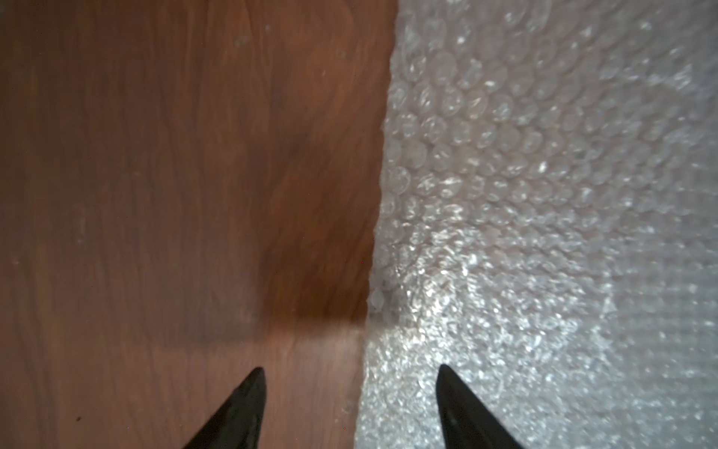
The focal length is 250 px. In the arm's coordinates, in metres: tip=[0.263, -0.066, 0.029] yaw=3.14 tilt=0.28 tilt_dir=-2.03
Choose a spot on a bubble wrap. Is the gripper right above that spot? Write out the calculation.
Bubble wrap: at (544, 272)
Where the gripper would land: (349, 343)
Offset right in the image ≈ 0.085 m
Offset up in the image ≈ 0.029 m
Image right, in the arm's axes = (cos(yaw), sin(yaw)) = (cos(3.14), sin(3.14)) = (-1.000, 0.002)
Image up, in the arm's axes = (-sin(yaw), cos(yaw)) = (-0.002, -1.000)
Move = offset right * image right + offset up * image up = 0.085 * (-1.000, 0.002) + 0.029 * (-0.002, -1.000) = (-0.085, -0.029) m
New position = tip + move = (0.263, -0.066) + (-0.085, -0.029) = (0.178, -0.095) m
Distance to move = sqrt((-0.085)^2 + (-0.029)^2) = 0.090 m
Lined up (within 0.02 m)? 0.090 >= 0.02, so no
